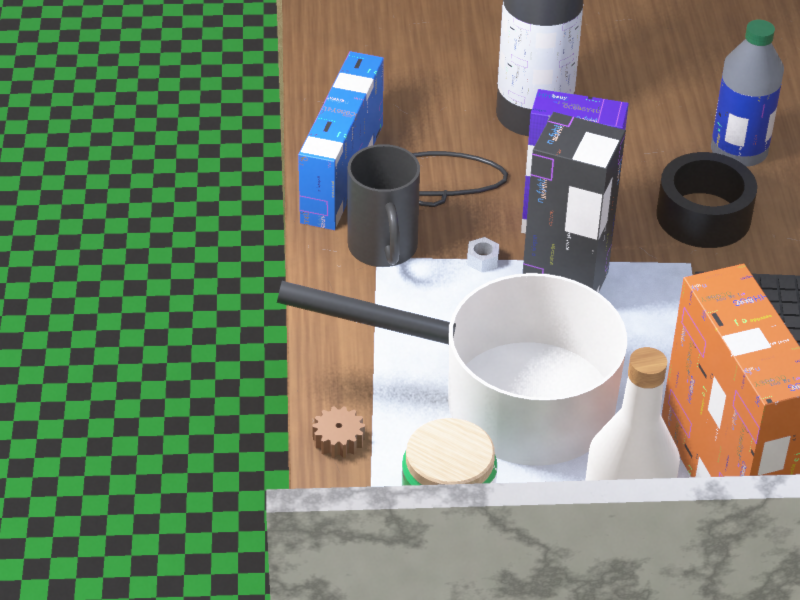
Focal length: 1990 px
**Question:** The box at (732, 380) is how far from the camera, in metres? Tell me briefly.
**Answer:** Measured from the camera, the box at (732, 380) is 1.75m away.

**Question:** What's the straight distance from the box at (732, 380) over to the pot at (514, 355), in metres? Answer in a sentence.
**Answer:** The distance from the box at (732, 380) to the pot at (514, 355) is 0.31m.

**Question:** Which one is closer to the lens, the surface at (12, 241) or the gear at (338, 432), in this image? Answer in a sentence.
**Answer:** From the camera's viewpoint, the closer of the surface at (12, 241) and the gear at (338, 432) is the gear at (338, 432).

**Question:** quick check: the surface at (590, 460) or the bottle at (748, 97) closer to cam? Answer in a sentence.
**Answer:** In the depth comparison of the surface at (590, 460) and the bottle at (748, 97), the closer one is the surface at (590, 460).

**Question:** Estimate how far from the lens the surface at (733, 111) is. Measure in metres. Answer in a sentence.
**Answer:** The surface at (733, 111) has a depth from the camera of 2.18m.

